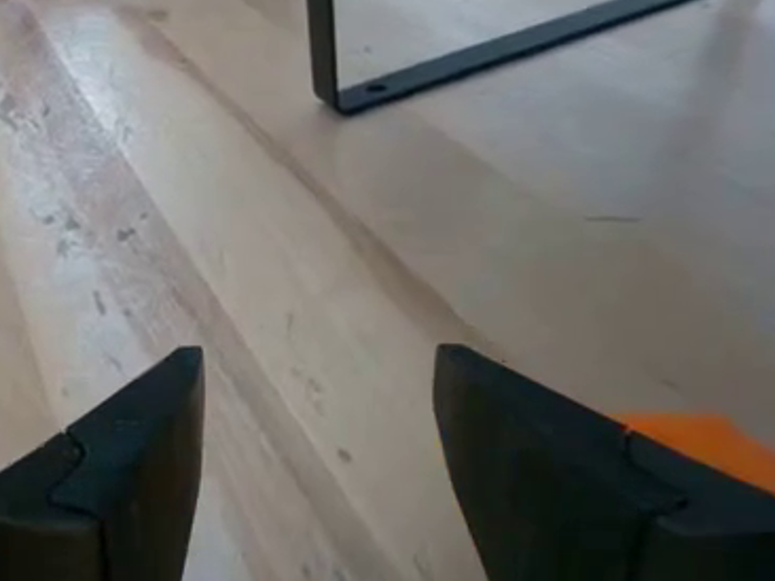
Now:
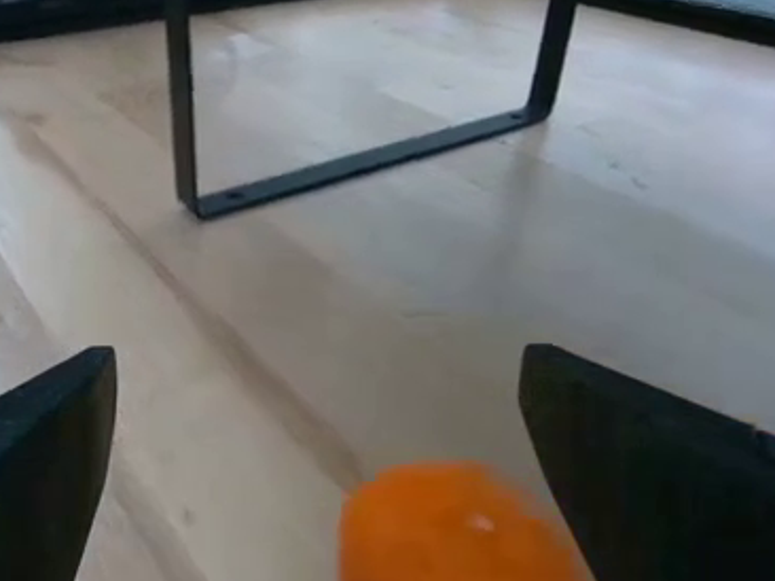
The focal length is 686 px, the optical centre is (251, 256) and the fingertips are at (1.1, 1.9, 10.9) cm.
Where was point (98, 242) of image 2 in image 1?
[230, 145]
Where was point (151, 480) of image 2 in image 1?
[296, 408]
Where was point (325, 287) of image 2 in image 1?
[487, 190]
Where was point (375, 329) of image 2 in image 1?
[550, 238]
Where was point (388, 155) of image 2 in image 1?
[559, 31]
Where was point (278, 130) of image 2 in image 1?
[424, 10]
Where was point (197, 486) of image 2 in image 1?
[350, 418]
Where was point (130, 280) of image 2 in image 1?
[266, 187]
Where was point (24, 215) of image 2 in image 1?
[150, 118]
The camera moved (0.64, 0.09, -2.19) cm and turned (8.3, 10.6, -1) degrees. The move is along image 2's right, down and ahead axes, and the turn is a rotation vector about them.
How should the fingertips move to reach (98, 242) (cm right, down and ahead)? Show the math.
Same point in image 1: (230, 145)
Lens distortion: small
Corrected for the turn = (230, 145) rotated by (-8.3, -10.6, 1) degrees = (103, 243)
Shift in x = 103 - 98 = 5 px, too small to triangulate
Estimated depth: about 25.1 cm
Right of the camera = (x - centre x) * depth / focal length = (98 - 251) * 25.1 / 686 = -5.6 cm
Down from the camera = (y - centre y) * depth / focal length = (242 - 256) * 25.1 / 686 = -0.5 cm
From the fingertips = (right, down, depth) - fingertips = (-5.6, -0.5, 25.1) - (1.1, 1.9, 10.9) = (-6.7, -2.4, 14.2) cm
Between the fingers? no
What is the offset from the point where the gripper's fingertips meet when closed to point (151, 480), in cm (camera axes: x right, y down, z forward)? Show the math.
Same point in image 1: (296, 408)
Lens distortion: small
Corrected for the turn = (296, 408) rotated by (-8.3, -10.6, 1) degrees = (164, 518)
Shift in y = 518 - 480 = 38 px
Pixels from centre = 518 - 256 = 262 px
Depth = (focal length * move down - pixels from centre * move ahead) / shift = (686 * 0.09 - 262 * (-2.19)) / 38 = (61.74 - (-573.78)) / 38 = 635.52 / 38 = 16.7 cm
Right of the camera = (x - centre x) * depth / focal length = (151 - 251) * 16.7 / 686 = -2.4 cm
Down from the camera = (y - centre y) * depth / focal length = (480 - 256) * 16.7 / 686 = 5.5 cm
From the fingertips = (right, down, depth) - fingertips = (-2.4, 5.5, 16.7) - (1.1, 1.9, 10.9) = (-3.5, 3.6, 5.8) cm
Between the fingers? no
